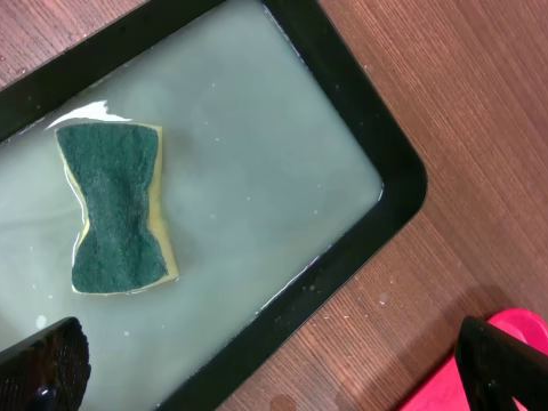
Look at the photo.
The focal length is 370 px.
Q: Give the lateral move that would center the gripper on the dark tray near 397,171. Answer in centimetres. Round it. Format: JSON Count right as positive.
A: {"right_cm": 9}
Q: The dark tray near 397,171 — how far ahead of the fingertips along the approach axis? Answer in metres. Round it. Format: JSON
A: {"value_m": 0.17}
